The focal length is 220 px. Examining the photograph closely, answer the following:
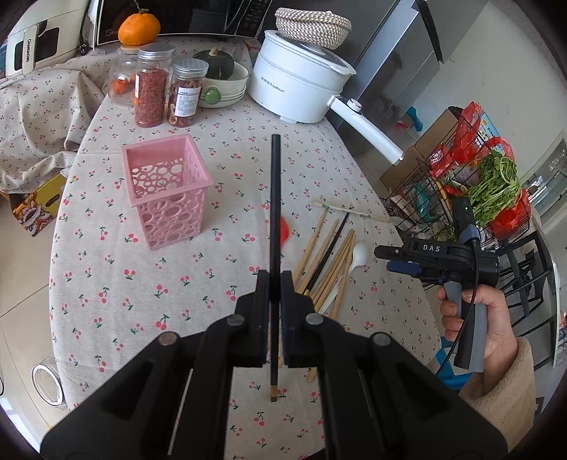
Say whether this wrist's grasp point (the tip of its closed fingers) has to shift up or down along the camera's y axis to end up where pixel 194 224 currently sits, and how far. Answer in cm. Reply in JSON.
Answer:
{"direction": "up", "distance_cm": 3.3}

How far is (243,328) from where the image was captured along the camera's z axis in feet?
0.236

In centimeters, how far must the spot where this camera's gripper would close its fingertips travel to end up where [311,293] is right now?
16.3

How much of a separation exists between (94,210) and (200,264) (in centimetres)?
16.6

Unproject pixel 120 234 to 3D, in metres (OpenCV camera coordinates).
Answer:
(-0.186, 0.014, 0.218)

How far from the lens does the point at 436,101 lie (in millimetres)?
1632

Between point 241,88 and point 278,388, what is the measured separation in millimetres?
516

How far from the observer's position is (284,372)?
20.4cm

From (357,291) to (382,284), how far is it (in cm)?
5.8

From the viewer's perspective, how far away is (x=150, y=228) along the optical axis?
0.190 metres

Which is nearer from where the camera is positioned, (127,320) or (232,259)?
(127,320)

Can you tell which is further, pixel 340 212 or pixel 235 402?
pixel 340 212

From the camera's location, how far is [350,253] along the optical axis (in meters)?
0.325

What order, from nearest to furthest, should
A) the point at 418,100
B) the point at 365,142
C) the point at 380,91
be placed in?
the point at 380,91
the point at 365,142
the point at 418,100

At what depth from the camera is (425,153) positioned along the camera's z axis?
895 mm

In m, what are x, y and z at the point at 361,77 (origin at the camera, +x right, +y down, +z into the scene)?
(0.257, -0.426, 0.498)

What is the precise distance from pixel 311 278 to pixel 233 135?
287 millimetres

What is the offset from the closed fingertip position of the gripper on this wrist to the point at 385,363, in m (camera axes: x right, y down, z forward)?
(0.034, 0.008, -0.081)

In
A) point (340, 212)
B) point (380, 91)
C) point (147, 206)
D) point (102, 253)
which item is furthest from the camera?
point (380, 91)

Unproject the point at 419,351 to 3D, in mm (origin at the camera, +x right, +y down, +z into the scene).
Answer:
(262, 232, 273)

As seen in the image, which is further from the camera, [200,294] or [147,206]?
[200,294]

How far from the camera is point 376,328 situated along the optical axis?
10.68 inches

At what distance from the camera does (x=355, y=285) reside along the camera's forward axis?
306 mm

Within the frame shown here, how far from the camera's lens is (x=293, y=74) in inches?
14.55

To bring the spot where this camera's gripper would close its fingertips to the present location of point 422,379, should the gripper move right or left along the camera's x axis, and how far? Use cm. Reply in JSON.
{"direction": "right", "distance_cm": 4.5}

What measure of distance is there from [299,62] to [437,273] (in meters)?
0.441

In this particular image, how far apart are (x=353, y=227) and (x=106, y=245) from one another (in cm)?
38.3
